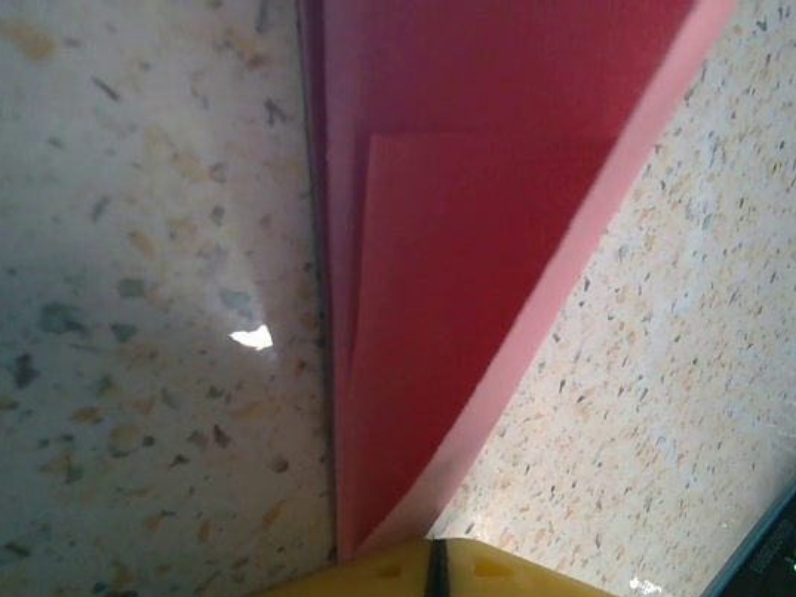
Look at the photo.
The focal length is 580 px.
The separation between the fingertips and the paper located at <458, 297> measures 2.0 in.
